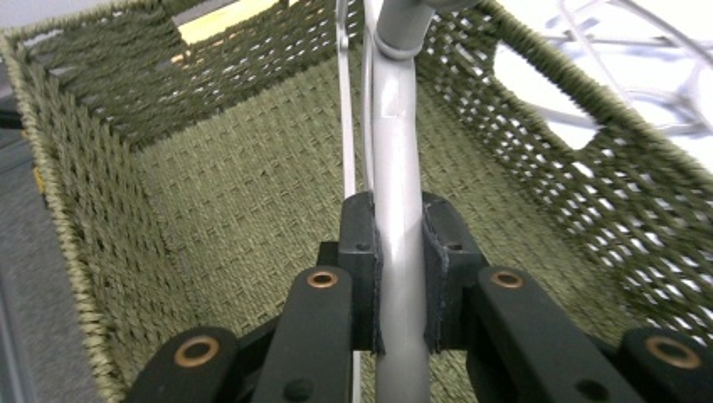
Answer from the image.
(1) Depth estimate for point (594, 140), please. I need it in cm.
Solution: It's about 20cm away.
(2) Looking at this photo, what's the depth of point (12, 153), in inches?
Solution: 41in or so.
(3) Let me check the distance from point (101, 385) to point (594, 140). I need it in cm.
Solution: 25cm or so.
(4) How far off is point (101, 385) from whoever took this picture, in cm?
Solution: 13cm, roughly.
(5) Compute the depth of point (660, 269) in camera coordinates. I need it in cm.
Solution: About 21cm.
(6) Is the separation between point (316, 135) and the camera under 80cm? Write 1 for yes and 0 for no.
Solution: 1
